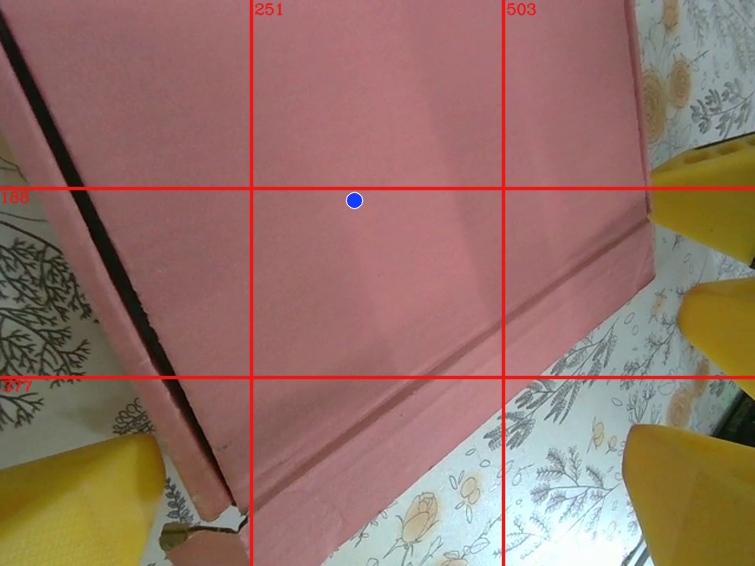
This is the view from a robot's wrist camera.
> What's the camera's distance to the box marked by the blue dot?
0.106m
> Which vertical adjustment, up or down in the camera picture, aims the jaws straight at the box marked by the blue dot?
Up
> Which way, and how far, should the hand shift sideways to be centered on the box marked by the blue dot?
Left: 0.008m
